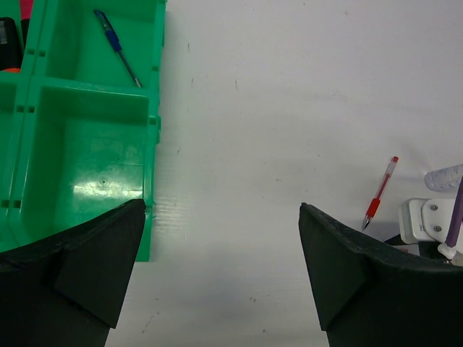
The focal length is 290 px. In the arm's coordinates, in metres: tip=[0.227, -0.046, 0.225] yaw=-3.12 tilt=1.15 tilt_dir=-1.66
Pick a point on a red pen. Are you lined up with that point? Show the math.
Red pen: pixel (375, 202)
Spot straight below the gripper: (183, 231)
Offset right in the picture: about 0.281 m
Offset up in the picture: about 0.048 m
Picture right, in the arm's axes = (cos(yaw), sin(yaw)) = (cos(-3.12), sin(-3.12)) = (-1.000, -0.022)
Picture up, in the arm's axes = (-sin(yaw), cos(yaw)) = (0.022, -1.000)
Move = offset right * picture right + offset up * picture up = 0.281 * (-1.000, -0.022) + 0.048 * (0.022, -1.000) = (-0.280, -0.054) m
Target = tip + move = (0.227, -0.046) + (-0.280, -0.054) = (-0.053, -0.100) m
Length of the move = sqrt((-0.280)^2 + (-0.054)^2) = 0.285 m
Lined up (within 0.02 m)? 0.285 >= 0.02, so no
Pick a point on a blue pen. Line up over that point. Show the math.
Blue pen: pixel (113, 39)
Spot straight below the gripper: (183, 231)
Offset right in the picture: about -0.108 m
Offset up in the picture: about 0.244 m
Picture right, in the arm's axes = (cos(yaw), sin(yaw)) = (cos(-3.12), sin(-3.12)) = (-1.000, -0.022)
Picture up, in the arm's axes = (-sin(yaw), cos(yaw)) = (0.022, -1.000)
Move = offset right * picture right + offset up * picture up = -0.108 * (-1.000, -0.022) + 0.244 * (0.022, -1.000) = (0.113, -0.242) m
Target = tip + move = (0.227, -0.046) + (0.113, -0.242) = (0.340, -0.288) m
Length of the move = sqrt(0.113^2 + (-0.242)^2) = 0.267 m
Already lined up (within 0.02 m)? 0.267 >= 0.02, so no
